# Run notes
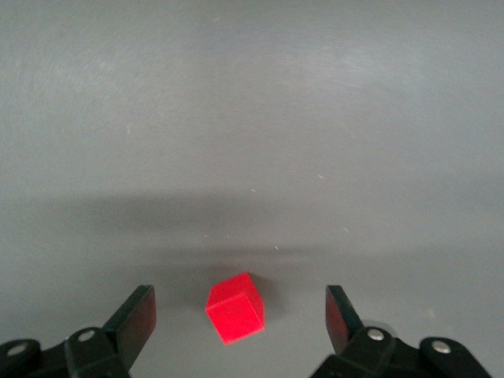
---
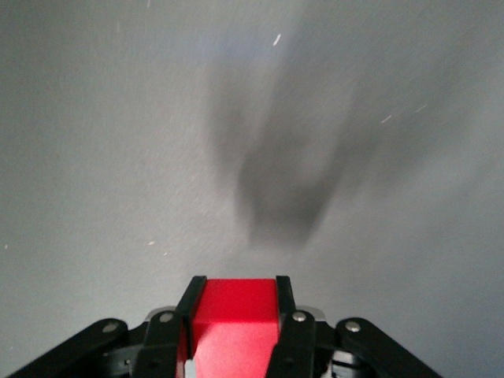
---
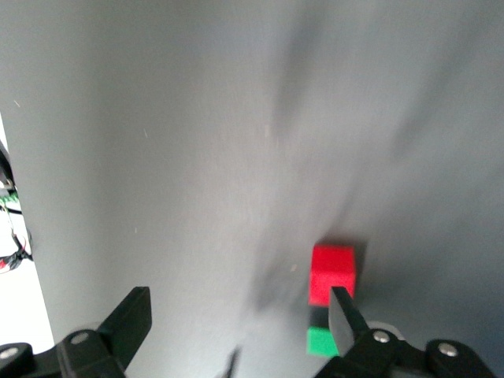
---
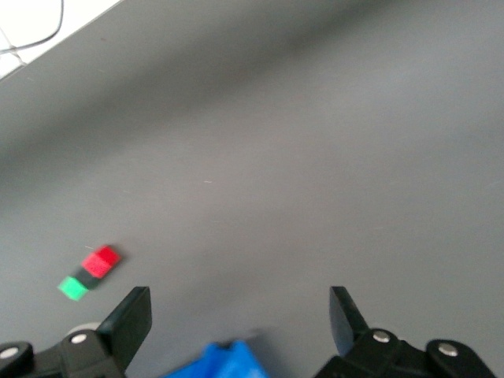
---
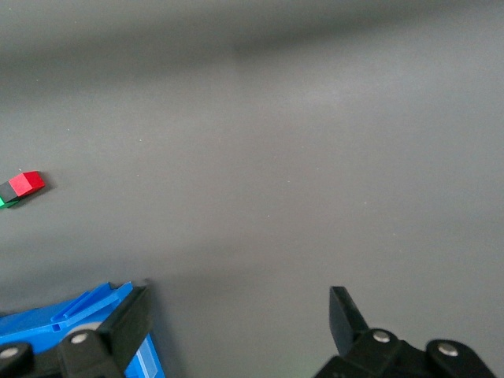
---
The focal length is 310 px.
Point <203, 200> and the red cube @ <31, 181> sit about 334 mm from each other.
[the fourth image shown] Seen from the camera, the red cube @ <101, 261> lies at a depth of 524 mm.
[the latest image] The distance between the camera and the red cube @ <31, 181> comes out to 584 mm.
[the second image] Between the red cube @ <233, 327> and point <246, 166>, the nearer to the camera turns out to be the red cube @ <233, 327>.
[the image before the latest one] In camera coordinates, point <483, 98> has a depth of 448 mm.
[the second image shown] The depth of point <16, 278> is 218 mm.
